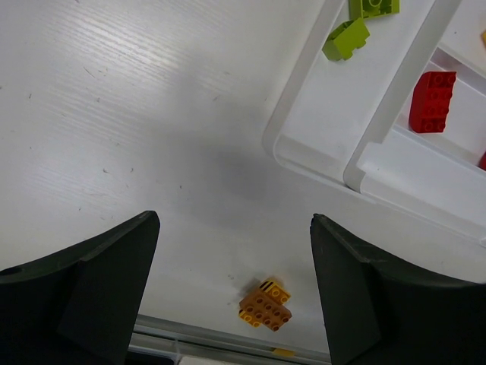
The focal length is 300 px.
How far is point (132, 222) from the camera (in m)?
0.125
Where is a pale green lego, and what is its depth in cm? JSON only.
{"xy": [348, 37], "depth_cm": 26.7}
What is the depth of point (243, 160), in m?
0.321
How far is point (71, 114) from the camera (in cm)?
27.6
